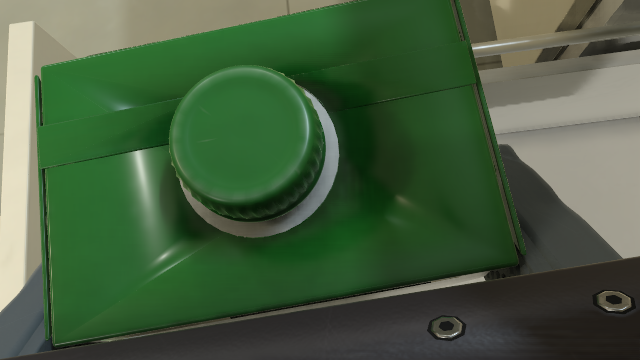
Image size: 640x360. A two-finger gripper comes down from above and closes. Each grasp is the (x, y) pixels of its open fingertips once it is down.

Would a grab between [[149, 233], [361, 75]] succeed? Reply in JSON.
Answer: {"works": true}

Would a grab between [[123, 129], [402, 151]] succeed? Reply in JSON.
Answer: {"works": true}

